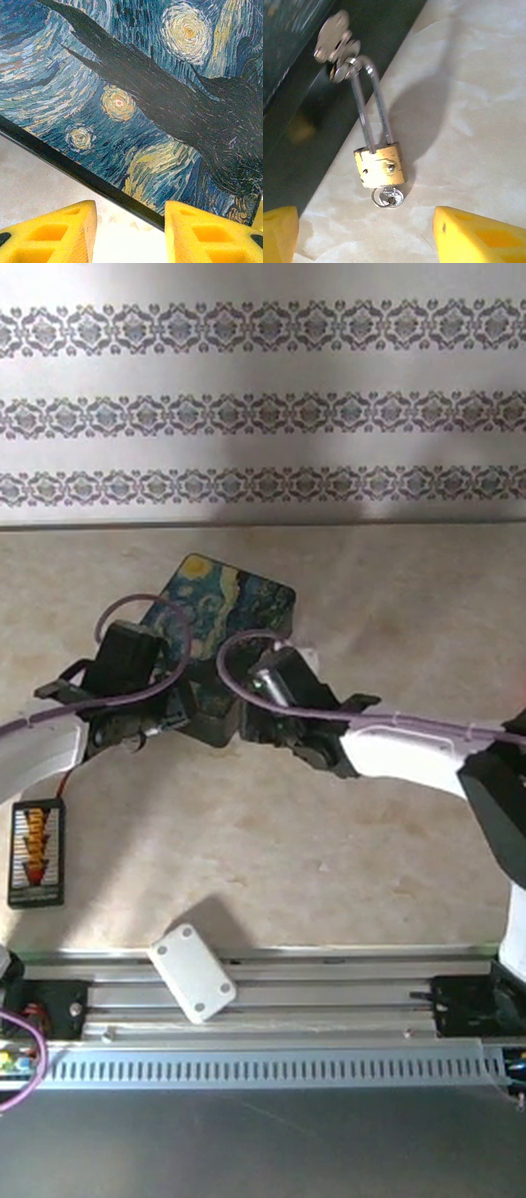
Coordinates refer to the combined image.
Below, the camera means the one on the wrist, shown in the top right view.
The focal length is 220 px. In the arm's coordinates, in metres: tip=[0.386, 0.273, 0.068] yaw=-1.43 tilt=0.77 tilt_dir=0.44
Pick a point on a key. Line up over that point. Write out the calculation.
Key: pixel (387, 197)
Going straight down, the gripper lands at: (388, 210)
Offset right in the picture ≈ 0.000 m
Offset up in the picture ≈ 0.008 m
Picture right, in the arm's axes = (cos(yaw), sin(yaw)) = (cos(-1.43), sin(-1.43)) = (0.140, -0.990)
Picture up, in the arm's axes = (-sin(yaw), cos(yaw)) = (0.990, 0.140)
Move = offset right × picture right + offset up × picture up = 0.000 × (0.140, -0.990) + 0.008 × (0.990, 0.140) = (0.008, 0.001) m
Goal = tip + move = (0.386, 0.273) + (0.008, 0.001) = (0.394, 0.274) m
Length of the move = √(0.008² + 0.001²) = 0.008 m
Lined up before moving (within 0.02 m)? 0.008 < 0.02, so yes
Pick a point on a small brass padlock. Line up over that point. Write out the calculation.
Small brass padlock: pixel (380, 166)
Going straight down, the gripper lands at: (388, 210)
Offset right in the picture ≈ -0.001 m
Offset up in the picture ≈ 0.026 m
Picture right, in the arm's axes = (cos(yaw), sin(yaw)) = (cos(-1.43), sin(-1.43)) = (0.140, -0.990)
Picture up, in the arm's axes = (-sin(yaw), cos(yaw)) = (0.990, 0.140)
Move = offset right × picture right + offset up × picture up = -0.001 × (0.140, -0.990) + 0.026 × (0.990, 0.140) = (0.026, 0.005) m
Goal = tip + move = (0.386, 0.273) + (0.026, 0.005) = (0.412, 0.278) m
Length of the move = √(0.026² + 0.005²) = 0.026 m
Lined up before moving (within 0.02 m)? 0.026 ≥ 0.02, so no
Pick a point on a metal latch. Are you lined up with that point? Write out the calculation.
Metal latch: pixel (335, 47)
Going straight down, the gripper lands at: (388, 210)
Offset right in the picture ≈ -0.008 m
Offset up in the picture ≈ 0.073 m
Picture right, in the arm's axes = (cos(yaw), sin(yaw)) = (cos(-1.43), sin(-1.43)) = (0.140, -0.990)
Picture up, in the arm's axes = (-sin(yaw), cos(yaw)) = (0.990, 0.140)
Move = offset right × picture right + offset up × picture up = -0.008 × (0.140, -0.990) + 0.073 × (0.990, 0.140) = (0.071, 0.018) m
Goal = tip + move = (0.386, 0.273) + (0.071, 0.018) = (0.457, 0.291) m
Length of the move = √(0.071² + 0.018²) = 0.073 m
Lined up (within 0.02 m)? 0.073 ≥ 0.02, so no
